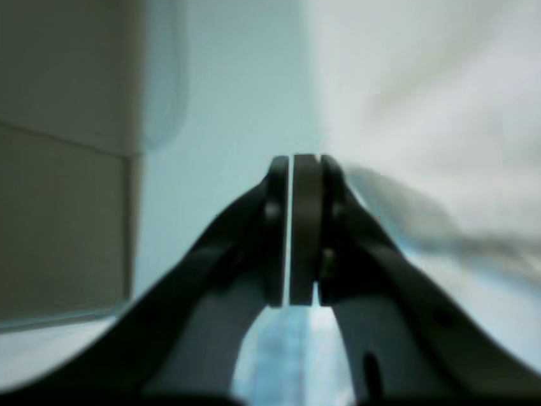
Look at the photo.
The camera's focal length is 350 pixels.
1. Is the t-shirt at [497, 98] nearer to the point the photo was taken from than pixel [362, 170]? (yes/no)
yes
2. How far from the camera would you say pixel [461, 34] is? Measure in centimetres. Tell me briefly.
16.0 cm, roughly.
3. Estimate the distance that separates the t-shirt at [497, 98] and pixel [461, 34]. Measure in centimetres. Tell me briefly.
I get 4.0 cm.
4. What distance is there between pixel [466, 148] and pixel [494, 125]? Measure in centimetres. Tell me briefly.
Straight line: 1.5 cm.
